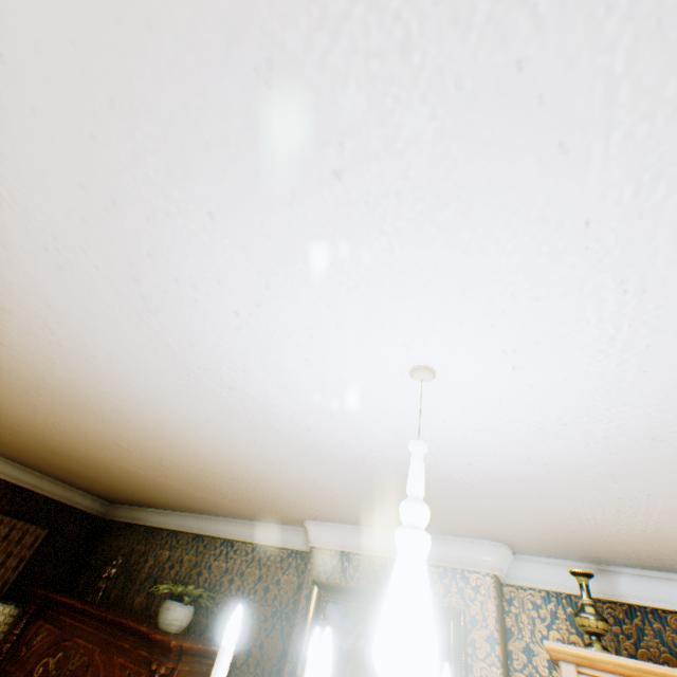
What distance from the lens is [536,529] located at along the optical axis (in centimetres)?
241

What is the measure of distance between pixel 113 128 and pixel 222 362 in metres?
0.99

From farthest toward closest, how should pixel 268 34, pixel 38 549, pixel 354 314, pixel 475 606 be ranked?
pixel 38 549, pixel 475 606, pixel 354 314, pixel 268 34

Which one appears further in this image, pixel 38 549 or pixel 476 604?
pixel 38 549

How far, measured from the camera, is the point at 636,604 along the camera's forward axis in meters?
2.55

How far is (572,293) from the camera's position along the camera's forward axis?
0.95 meters

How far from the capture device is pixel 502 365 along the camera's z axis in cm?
123

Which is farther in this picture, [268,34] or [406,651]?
[406,651]

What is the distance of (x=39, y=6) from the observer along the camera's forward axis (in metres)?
0.71

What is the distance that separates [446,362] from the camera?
1277 millimetres

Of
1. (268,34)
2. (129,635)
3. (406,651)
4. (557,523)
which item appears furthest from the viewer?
(129,635)

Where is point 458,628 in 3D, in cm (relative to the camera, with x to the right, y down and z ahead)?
(92, 223, 260)

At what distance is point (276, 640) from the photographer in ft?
11.2

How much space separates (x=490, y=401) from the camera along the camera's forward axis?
4.60 feet

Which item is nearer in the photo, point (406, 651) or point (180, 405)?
point (406, 651)

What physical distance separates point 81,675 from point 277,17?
16.7ft

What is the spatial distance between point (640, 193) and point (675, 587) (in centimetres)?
330

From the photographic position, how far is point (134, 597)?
4461 mm

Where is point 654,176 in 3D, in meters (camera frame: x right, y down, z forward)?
(0.66, -0.34, 0.71)

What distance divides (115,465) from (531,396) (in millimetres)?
4100

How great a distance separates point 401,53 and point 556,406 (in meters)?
1.30

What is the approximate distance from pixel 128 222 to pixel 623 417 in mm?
1910

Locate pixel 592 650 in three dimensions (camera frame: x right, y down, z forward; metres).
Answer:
(1.39, 1.70, 1.85)
